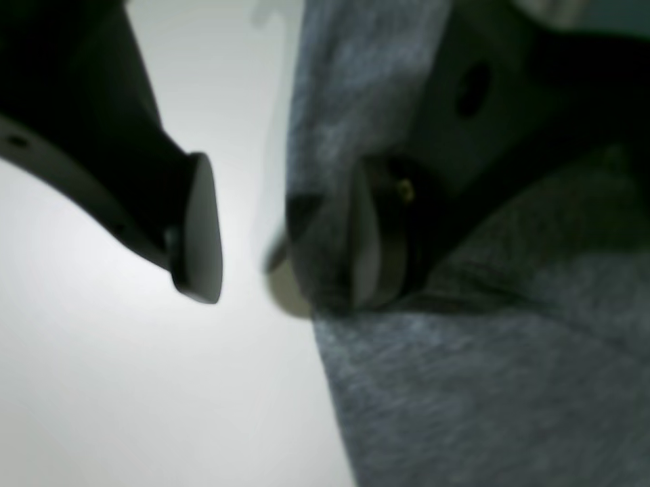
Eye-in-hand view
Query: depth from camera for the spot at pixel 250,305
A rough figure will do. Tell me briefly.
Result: The spot at pixel 250,305 is at a depth of 13 centimetres.
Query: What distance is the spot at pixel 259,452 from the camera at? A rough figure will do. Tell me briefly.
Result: From where the picture was taken, the spot at pixel 259,452 is about 12 centimetres away.
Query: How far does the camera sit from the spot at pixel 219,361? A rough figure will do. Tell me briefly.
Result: The camera is separated from the spot at pixel 219,361 by 13 centimetres.
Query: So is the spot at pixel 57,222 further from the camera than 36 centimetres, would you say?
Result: no
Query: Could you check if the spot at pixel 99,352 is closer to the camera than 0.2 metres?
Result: yes
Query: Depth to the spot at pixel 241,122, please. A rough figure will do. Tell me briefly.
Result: From the viewpoint of this photo, the spot at pixel 241,122 is 14 centimetres away.
